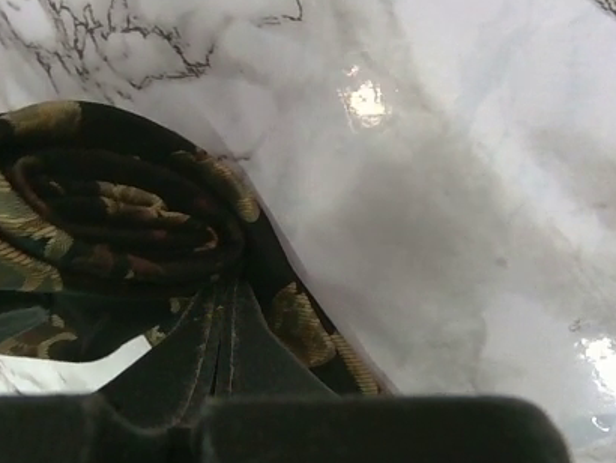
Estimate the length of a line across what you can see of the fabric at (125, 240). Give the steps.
Actual span ≈ 5.3 cm
Edge pixels: (102, 355), (149, 121)
Apparent span = √((149 - 102)² + (355 - 121)²) = 239 px
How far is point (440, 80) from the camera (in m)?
0.119
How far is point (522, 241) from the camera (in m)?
0.122
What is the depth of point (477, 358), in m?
0.136
